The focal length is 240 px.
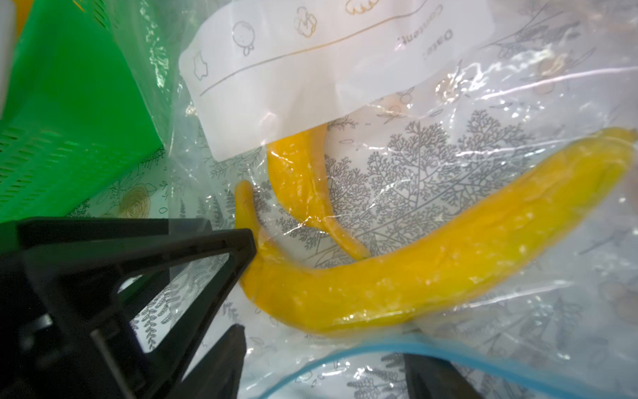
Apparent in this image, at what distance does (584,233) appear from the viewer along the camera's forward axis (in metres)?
0.103

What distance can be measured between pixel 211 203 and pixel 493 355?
186mm

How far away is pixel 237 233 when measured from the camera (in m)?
0.125

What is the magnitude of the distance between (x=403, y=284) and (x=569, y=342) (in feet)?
0.233

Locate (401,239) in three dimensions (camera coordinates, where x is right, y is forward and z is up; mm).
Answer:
(45, 128, -20)

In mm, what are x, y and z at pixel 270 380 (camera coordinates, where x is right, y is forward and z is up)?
(-28, 136, -98)

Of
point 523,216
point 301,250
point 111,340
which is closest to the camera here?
point 111,340

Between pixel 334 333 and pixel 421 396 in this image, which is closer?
pixel 421 396

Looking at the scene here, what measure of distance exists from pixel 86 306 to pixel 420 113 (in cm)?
16.2

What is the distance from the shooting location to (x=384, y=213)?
133 millimetres

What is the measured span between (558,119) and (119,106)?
0.252 meters

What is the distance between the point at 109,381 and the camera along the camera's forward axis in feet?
0.232

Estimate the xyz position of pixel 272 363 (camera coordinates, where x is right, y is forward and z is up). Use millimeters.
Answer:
(-27, 137, -90)

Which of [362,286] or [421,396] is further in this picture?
[362,286]

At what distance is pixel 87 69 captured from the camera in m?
0.131

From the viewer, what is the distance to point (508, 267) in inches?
3.69

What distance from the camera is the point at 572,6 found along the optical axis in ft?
0.399

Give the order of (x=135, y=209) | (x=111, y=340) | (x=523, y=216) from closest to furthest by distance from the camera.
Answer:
(x=111, y=340) < (x=523, y=216) < (x=135, y=209)

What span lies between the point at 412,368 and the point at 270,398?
0.093 metres

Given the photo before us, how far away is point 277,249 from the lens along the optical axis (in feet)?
0.478

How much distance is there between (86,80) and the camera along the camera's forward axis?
0.438ft

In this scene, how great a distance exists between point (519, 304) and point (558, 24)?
0.133 m
